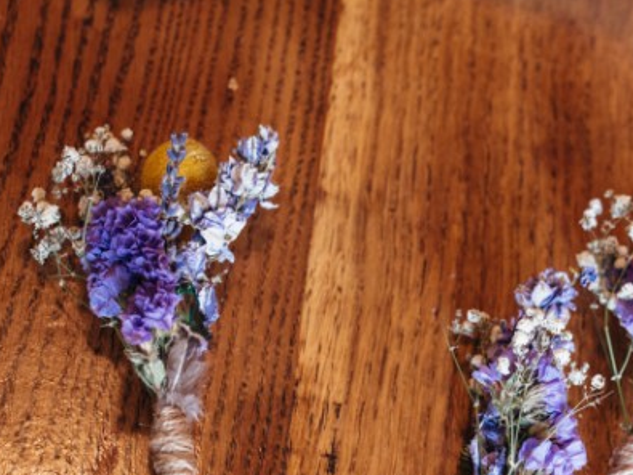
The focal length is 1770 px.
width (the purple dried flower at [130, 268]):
0.022 meters
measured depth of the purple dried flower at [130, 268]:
0.458 meters
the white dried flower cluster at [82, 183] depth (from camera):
0.482 meters
